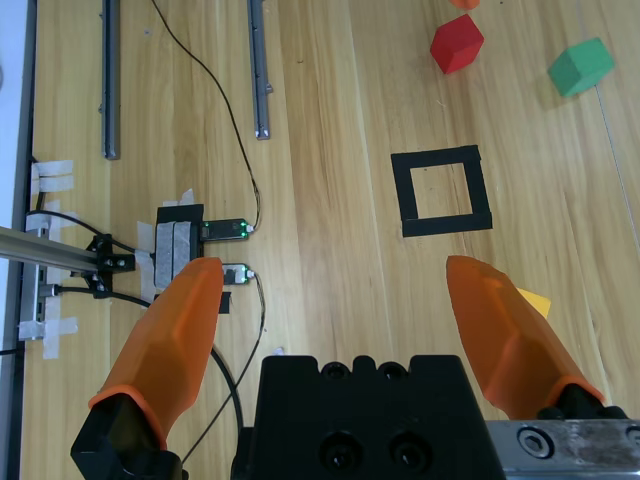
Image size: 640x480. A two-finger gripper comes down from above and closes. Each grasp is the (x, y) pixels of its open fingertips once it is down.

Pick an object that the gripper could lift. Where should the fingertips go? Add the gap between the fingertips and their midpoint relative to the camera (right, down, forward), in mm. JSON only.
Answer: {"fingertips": [[557, 50], [593, 100]], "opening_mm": 75, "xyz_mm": [303, -206, 460]}

